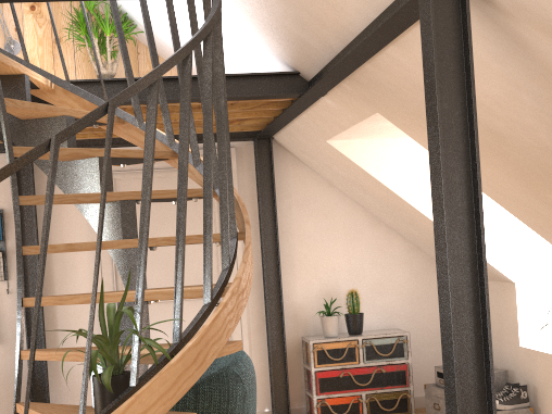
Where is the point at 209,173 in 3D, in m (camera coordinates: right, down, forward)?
(-0.27, -0.14, 3.95)

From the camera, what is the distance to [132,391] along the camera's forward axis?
11.4 ft

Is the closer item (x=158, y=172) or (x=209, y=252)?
(x=209, y=252)

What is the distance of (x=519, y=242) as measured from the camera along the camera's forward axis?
7.03m

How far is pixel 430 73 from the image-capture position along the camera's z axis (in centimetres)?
330

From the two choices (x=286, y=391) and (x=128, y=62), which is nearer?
(x=128, y=62)

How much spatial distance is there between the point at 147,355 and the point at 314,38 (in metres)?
2.02

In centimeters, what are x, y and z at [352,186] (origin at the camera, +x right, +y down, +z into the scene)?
(61, -16, 765)

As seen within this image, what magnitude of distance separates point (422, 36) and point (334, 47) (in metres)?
1.54

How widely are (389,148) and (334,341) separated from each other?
1.72 meters

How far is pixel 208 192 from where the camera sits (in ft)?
12.9

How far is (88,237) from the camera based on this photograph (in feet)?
25.6

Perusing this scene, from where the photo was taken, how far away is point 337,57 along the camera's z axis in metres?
4.96

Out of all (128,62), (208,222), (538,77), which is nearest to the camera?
(538,77)

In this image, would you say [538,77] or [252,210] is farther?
[252,210]

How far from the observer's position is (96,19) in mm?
7104

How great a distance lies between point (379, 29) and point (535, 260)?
3.59 meters

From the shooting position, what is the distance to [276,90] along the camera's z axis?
573cm

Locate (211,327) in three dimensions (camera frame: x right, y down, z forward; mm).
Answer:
(-250, 467, 3714)

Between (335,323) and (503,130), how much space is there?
3.62m

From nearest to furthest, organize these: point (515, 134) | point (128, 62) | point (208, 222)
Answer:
point (208, 222) → point (515, 134) → point (128, 62)

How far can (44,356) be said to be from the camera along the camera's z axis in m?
4.13

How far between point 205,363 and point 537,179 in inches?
78.5
